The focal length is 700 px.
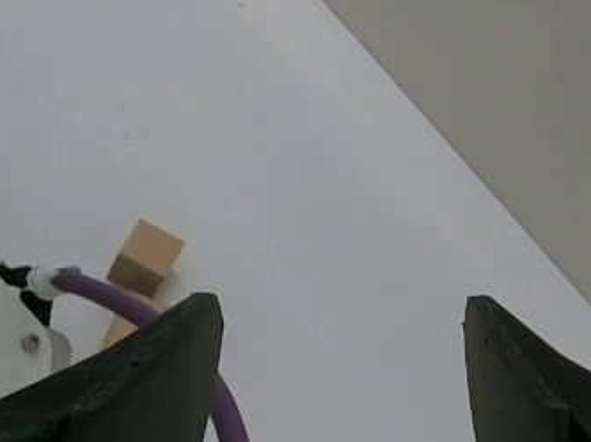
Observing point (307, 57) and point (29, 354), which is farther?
point (307, 57)

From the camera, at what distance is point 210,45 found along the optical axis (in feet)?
1.932

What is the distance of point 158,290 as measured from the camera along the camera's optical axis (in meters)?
0.438

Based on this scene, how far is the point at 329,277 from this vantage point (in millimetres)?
503

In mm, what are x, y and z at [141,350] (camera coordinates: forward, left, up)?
(111, 24, -20)

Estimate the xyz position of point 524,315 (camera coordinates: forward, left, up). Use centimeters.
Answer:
(57.5, -19.4, -8.0)

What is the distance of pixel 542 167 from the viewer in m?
0.606

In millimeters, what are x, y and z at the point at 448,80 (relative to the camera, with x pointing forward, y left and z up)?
(642, -143, 131)

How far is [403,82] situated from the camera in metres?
0.678

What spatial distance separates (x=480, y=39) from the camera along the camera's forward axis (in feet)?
1.980

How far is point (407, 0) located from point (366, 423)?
1.282ft

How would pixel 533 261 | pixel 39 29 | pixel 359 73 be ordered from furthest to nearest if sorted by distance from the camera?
pixel 359 73, pixel 533 261, pixel 39 29

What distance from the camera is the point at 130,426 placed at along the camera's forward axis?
0.324 feet

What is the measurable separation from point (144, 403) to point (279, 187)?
0.430 metres

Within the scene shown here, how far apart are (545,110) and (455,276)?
0.166m

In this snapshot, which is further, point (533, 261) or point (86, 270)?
point (533, 261)

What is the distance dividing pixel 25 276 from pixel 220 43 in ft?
1.309

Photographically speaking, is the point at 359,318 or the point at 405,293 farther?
the point at 405,293

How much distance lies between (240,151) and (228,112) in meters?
0.039

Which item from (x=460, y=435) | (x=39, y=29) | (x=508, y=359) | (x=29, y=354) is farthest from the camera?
(x=39, y=29)

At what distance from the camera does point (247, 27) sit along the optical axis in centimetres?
62.5

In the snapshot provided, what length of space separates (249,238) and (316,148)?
12.2cm

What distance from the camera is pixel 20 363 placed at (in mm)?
221
